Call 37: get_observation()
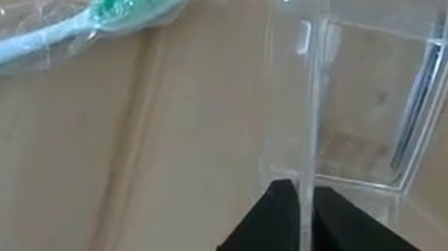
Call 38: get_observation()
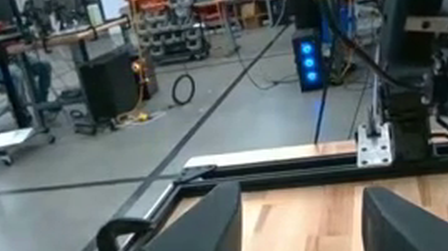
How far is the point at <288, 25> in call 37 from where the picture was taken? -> ~175 mm.
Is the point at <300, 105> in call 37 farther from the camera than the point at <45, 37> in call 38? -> No.
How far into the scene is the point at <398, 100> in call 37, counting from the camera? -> ~181 mm.
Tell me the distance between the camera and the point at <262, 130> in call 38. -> ~3078 mm.
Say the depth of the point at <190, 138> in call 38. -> ~3164 mm.
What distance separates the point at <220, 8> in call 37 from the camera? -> ~173 mm.
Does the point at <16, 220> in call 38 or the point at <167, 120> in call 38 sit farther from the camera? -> The point at <167, 120> in call 38.
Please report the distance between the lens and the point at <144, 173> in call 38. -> ~2831 mm.
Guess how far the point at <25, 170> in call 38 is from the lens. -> ~3185 mm.
